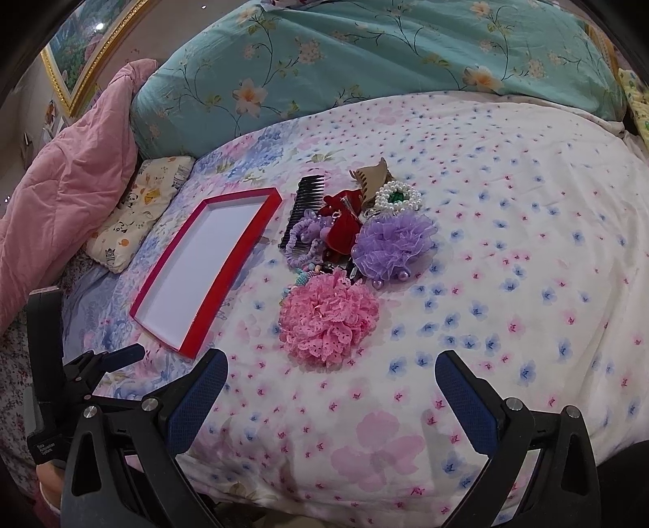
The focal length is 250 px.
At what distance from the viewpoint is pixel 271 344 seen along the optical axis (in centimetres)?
26.2

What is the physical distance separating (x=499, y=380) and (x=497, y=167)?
277 millimetres

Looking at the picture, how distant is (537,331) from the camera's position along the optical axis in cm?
13.7

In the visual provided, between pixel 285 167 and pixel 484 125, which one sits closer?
pixel 484 125

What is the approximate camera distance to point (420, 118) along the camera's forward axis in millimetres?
415

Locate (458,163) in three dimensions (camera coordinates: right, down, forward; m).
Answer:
(0.185, -0.164, 0.296)

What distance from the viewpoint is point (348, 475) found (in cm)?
14.1

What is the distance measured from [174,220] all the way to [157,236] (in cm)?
6.5

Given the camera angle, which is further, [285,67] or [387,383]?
[285,67]

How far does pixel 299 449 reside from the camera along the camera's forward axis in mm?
169

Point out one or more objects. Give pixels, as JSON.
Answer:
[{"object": "pink lace scrunchie", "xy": [328, 320]}]

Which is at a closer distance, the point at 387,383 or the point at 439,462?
the point at 439,462

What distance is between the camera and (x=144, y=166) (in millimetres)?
650

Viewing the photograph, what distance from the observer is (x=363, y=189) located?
31.6 centimetres

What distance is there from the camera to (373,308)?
0.217 meters

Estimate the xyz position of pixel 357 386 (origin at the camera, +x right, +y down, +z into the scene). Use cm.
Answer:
(2.2, 8.5, 18.4)

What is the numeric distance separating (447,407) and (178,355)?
31.8cm

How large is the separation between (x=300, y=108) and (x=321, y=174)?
0.253 m
